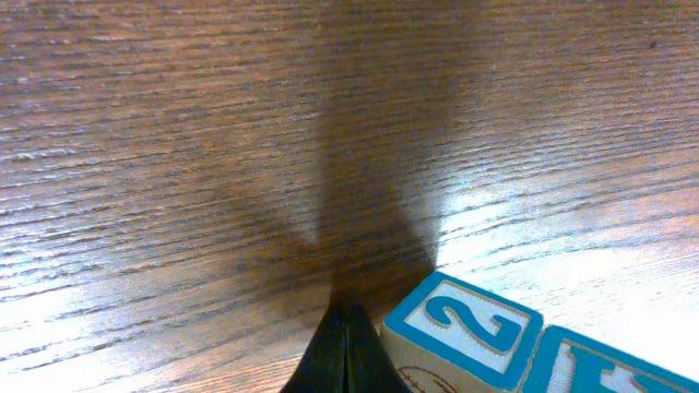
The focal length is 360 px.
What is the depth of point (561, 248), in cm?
11.7
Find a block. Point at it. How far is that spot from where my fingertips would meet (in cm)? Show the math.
Where the fingertips would meet: pixel (347, 323), depth ≈ 9.5 cm
Block: pixel (460, 333), depth ≈ 8.2 cm
Ahead = object depth - fingertip depth = 8.2 - 9.5 = -1.3 cm
Right of the fingertips ≈ 2.6 cm
Down from the fingertips ≈ -0.2 cm
Straight-line distance = √(ahead² + right² + down²) = √((-1.3)² + 2.6² + (-0.2)²) = 2.9 cm
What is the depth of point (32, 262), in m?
0.070
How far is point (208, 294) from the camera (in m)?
0.084
